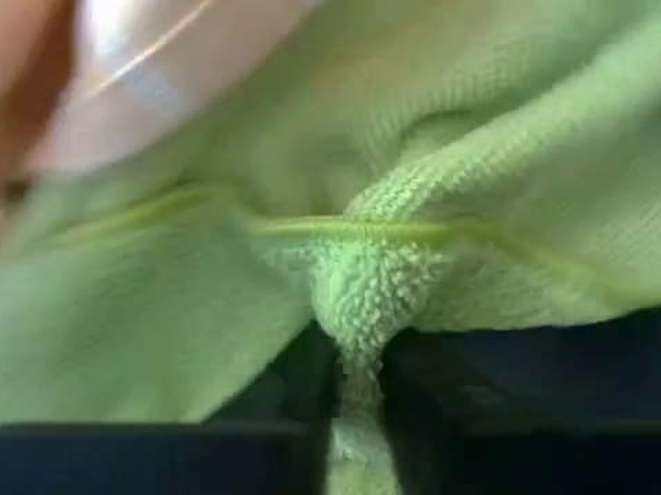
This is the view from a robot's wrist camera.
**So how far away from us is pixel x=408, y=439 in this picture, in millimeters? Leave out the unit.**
78

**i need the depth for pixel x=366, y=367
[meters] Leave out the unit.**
0.088

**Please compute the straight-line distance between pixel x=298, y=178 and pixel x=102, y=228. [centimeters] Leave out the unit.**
4.8

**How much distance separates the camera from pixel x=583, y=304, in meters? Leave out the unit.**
0.102

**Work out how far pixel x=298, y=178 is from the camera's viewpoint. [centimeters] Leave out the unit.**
10.2

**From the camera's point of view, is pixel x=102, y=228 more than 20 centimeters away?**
No.

